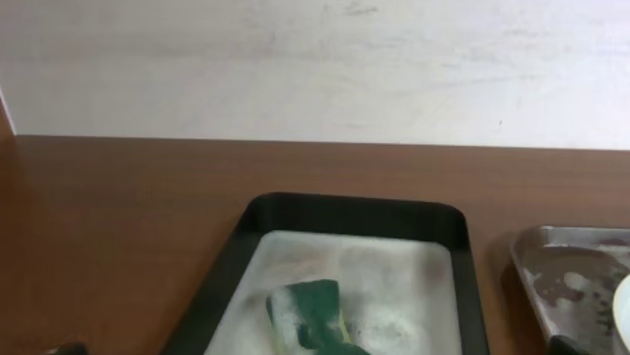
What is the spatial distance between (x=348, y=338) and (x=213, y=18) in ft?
1.450

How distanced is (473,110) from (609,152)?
0.607ft

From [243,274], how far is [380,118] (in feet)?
1.036

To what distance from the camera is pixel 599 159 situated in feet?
1.837

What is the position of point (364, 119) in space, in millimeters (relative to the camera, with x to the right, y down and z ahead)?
(65, -76, 609)

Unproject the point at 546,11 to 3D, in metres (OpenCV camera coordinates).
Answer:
(0.264, -0.188, 0.524)

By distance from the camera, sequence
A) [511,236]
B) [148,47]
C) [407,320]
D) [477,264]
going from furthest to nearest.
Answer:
[148,47], [511,236], [477,264], [407,320]

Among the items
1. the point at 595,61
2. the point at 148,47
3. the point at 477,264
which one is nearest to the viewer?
the point at 477,264

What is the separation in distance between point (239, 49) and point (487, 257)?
39.2cm

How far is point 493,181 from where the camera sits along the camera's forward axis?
514mm

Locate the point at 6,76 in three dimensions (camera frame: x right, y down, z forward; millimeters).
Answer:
(-436, -142, 652)

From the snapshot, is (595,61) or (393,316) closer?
(393,316)

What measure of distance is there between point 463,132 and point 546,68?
12.1cm

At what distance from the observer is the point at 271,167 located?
562mm

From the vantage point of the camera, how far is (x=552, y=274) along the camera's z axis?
0.365 metres

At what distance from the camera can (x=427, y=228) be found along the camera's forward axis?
0.398 m

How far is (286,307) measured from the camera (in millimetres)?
295

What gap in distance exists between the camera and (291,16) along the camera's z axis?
0.563 metres

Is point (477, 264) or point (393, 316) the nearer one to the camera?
point (393, 316)

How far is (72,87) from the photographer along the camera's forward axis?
0.645 meters

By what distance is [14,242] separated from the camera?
43.1 cm

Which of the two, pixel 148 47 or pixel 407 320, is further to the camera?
pixel 148 47

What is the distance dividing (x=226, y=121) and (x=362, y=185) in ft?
0.755
